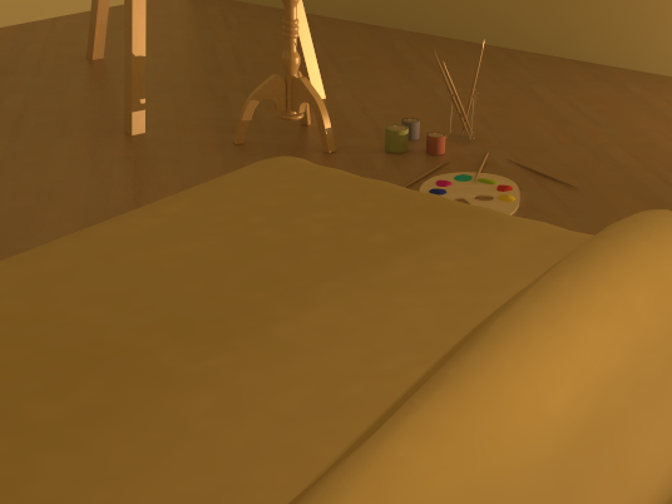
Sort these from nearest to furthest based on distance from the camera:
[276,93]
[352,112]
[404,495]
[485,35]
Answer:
[404,495] < [276,93] < [352,112] < [485,35]

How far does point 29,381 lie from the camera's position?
1.34 meters

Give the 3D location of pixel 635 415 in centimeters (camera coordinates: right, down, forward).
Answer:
(35, 19, 128)

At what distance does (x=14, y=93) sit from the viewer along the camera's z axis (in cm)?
408

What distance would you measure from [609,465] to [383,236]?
68 cm

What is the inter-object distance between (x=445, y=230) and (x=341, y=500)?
0.83m

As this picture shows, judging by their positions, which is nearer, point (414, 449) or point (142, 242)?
point (414, 449)

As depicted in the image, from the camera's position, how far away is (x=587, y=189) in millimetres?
3240

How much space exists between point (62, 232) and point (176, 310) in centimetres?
145

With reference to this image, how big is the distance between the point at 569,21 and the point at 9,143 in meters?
2.42

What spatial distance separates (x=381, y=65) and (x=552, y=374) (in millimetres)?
3415

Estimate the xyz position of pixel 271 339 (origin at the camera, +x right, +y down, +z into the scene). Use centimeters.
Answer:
(-8, 11, 144)

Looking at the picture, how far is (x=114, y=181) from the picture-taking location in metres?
3.24

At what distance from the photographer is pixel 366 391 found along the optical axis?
1.32 metres

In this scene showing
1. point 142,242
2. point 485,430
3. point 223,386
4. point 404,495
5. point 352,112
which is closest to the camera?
point 404,495

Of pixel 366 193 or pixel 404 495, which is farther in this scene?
pixel 366 193

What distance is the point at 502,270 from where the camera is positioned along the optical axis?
1.65m

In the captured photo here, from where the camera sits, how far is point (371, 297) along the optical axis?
156cm

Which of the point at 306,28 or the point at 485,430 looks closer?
the point at 485,430

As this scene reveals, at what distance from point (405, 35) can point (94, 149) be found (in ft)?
6.73

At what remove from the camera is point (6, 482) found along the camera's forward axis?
114 centimetres

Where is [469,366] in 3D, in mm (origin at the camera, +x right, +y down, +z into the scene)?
(150, 129, 1237)

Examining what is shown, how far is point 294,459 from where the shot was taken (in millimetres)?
1183
